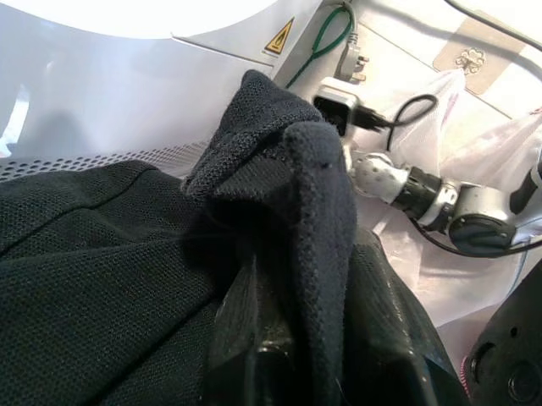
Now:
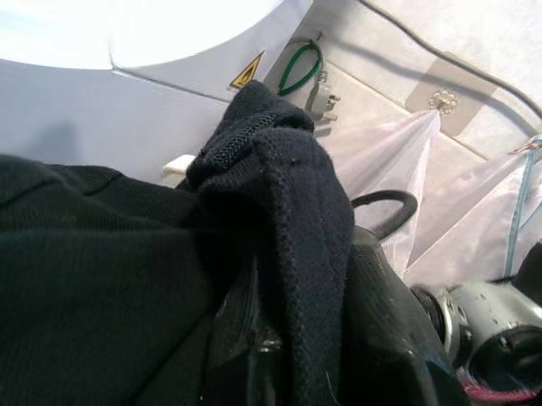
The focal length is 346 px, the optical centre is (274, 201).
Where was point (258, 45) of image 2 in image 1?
[290, 10]
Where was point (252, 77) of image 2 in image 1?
[285, 40]
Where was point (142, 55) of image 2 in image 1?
[193, 25]
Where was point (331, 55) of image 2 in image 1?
[362, 17]
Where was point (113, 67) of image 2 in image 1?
[172, 36]
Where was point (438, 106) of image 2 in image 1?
[464, 66]
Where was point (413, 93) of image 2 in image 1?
[441, 52]
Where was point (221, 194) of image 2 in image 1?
on the gripper
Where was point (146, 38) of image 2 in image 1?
[196, 11]
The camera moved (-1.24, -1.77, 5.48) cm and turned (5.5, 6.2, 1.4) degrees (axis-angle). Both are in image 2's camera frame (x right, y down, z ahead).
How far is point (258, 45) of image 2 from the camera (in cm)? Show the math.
In image 1: (290, 10)
Lens distortion: small
With the camera's turn undone = (290, 10) rotated by (-5.5, -6.2, -1.4) degrees = (249, 51)
Parallax in x = 249 - 258 = -9 px, too small to triangulate
Depth ≈ 30.6 cm
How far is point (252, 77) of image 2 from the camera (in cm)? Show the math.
In image 1: (285, 40)
Lens distortion: small
With the camera's turn undone = (285, 40) rotated by (-5.5, -6.2, -1.4) degrees = (244, 79)
Parallax in x = 244 - 252 = -8 px, too small to triangulate
Depth ≈ 34.4 cm
